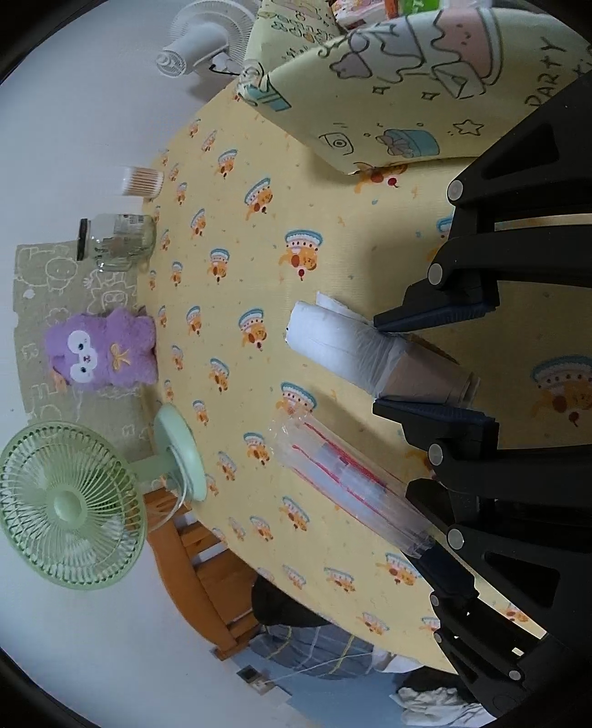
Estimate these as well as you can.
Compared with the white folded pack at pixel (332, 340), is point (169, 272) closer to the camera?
no
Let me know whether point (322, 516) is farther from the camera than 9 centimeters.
yes
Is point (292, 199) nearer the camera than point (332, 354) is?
no
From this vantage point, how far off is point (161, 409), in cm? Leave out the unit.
41.8
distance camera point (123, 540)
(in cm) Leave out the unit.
23.1
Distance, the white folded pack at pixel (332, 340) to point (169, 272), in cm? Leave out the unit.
33.2
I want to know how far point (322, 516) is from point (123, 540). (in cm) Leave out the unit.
24.8
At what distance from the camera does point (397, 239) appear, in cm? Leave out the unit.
14.4
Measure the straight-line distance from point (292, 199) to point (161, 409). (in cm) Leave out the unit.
38.6
